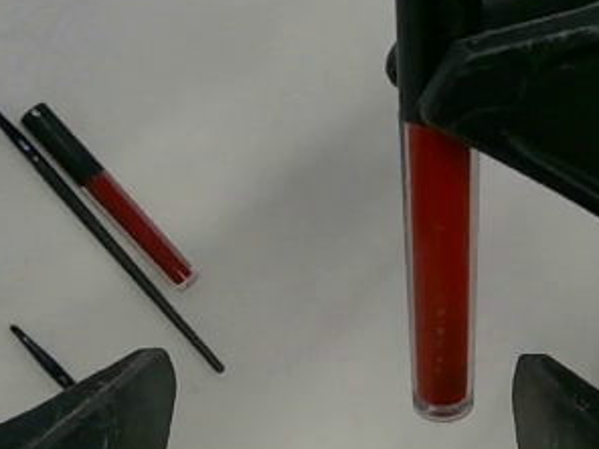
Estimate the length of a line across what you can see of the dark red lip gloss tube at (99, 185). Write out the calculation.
Actual span ~ 10.0 cm
Opposite edges: (31, 111), (190, 284)
Apparent span = sqrt((190 - 31)**2 + (284 - 111)**2) = 235 px
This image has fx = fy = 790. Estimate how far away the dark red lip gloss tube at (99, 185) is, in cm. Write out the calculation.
Distance = focal length * actual span / apparent span = 790 * 10.0 / 235 = 33.6 cm
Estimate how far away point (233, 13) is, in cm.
41.9
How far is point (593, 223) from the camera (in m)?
0.598
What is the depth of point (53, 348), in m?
0.330
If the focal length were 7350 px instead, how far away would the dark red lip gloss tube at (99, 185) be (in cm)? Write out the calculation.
Distance = focal length * actual span / apparent span = 7350 * 10.0 / 235 = 312.8 cm
